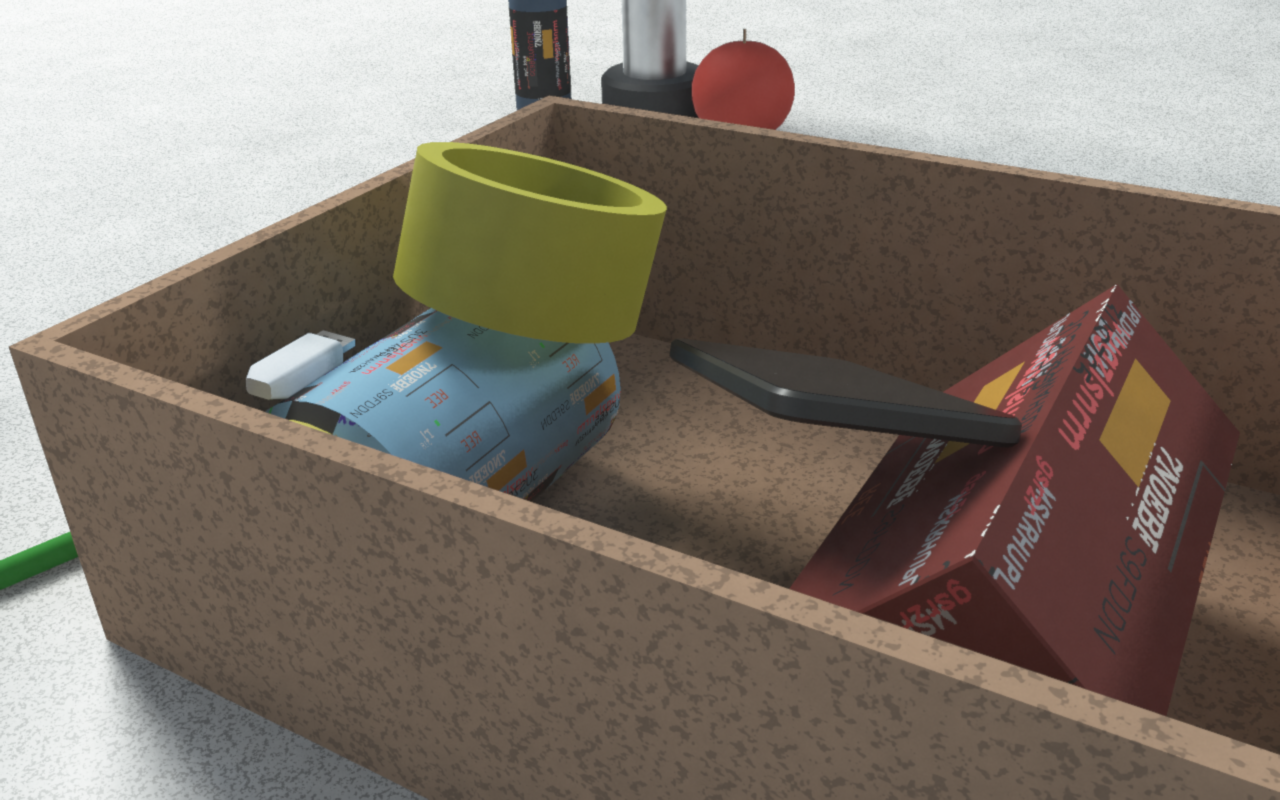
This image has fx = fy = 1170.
(1) The plug located at (297, 365) nearer to the lens than the phone located at (843, 394)?
Solution: no
(2) The spot at (1022, 593) or the spot at (1261, 14), which one's closer?
Solution: spot at (1022, 593)
(3) The spot at (1062, 615) is how far from the camera in millimetres? Number only.
Solution: 284
(4) Which is nearer to us in this shot, the spot at (149, 457) or the spot at (1269, 427)?
Solution: spot at (149, 457)
(5) Depth of the spot at (1176, 275) from the viewer in millimetres? Number only.
Solution: 461
(6) Tell me the distance from the viewpoint to the spot at (548, 522). I need it in millimetres. Number only.
Solution: 279
(7) Checking: how far is the plug located at (297, 365) from the phone located at (843, 394) in millimetres? Number only.
Solution: 194
